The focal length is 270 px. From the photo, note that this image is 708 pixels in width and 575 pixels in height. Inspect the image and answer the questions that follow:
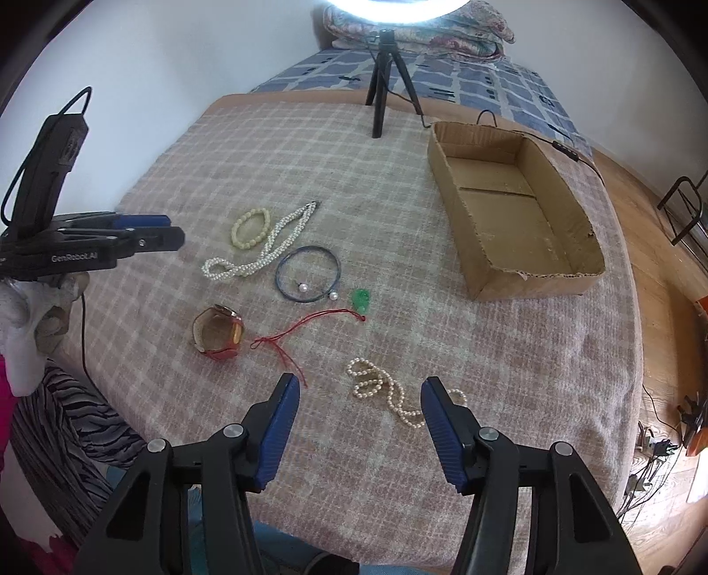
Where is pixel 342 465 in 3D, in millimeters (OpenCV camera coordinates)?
(-11, 137, 208)

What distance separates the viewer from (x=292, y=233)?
30.0 centimetres

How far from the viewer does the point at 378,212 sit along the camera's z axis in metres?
0.312

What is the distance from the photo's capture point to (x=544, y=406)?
8.21 inches

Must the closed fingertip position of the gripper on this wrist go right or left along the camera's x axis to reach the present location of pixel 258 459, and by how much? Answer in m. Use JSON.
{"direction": "left", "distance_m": 0.028}

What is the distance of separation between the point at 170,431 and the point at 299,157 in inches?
16.17

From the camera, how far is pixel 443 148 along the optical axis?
33.8cm

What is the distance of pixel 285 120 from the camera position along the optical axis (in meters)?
0.429

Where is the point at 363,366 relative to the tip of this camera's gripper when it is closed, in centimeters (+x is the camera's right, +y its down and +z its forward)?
(0.7, 1.7, 11.4)

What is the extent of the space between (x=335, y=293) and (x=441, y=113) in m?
0.442

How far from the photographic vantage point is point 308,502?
194 mm

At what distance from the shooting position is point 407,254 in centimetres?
28.5

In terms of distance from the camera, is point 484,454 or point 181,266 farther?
point 181,266

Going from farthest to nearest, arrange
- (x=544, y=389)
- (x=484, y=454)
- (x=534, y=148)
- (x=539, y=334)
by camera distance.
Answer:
(x=534, y=148), (x=539, y=334), (x=544, y=389), (x=484, y=454)

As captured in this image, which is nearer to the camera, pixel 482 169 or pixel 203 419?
pixel 203 419

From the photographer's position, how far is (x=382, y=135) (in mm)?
386

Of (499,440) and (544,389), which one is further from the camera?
(544,389)

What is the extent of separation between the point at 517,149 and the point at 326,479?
0.504 meters

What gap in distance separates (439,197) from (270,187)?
23.0 centimetres

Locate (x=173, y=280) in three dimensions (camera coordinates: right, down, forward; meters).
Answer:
(-0.237, -0.035, 0.296)

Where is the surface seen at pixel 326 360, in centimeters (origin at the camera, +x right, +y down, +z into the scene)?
(-2.6, 4.8, 24.7)

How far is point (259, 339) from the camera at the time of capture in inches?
10.08

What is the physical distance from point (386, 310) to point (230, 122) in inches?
21.52

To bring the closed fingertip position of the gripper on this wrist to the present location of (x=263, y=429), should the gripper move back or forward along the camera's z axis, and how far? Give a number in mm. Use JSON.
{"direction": "back", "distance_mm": 55}

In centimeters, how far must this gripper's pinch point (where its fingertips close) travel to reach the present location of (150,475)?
10.0

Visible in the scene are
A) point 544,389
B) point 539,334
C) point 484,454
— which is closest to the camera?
point 484,454

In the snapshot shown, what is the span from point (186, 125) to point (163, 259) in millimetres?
449
